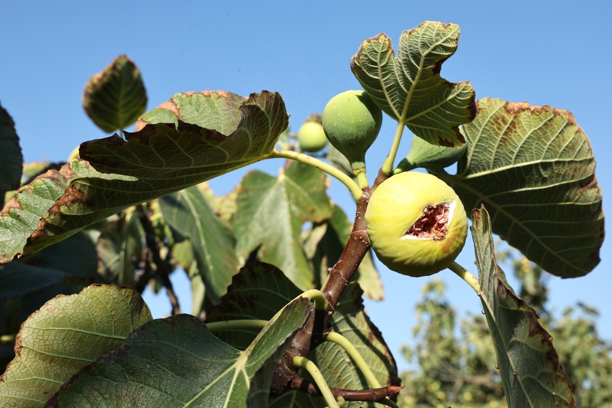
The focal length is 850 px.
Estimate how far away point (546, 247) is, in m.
0.519
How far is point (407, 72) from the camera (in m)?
0.420
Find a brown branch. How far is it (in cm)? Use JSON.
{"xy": [330, 292], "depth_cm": 41.7}
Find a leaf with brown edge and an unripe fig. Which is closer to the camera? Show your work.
Leaf with brown edge: pixel (533, 183), depth ≈ 48.9 cm
Unripe fig: pixel (415, 224), depth ≈ 38.3 cm
Compare the depths: 38.3 < 48.9
Closer: unripe fig
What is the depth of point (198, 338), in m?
0.395
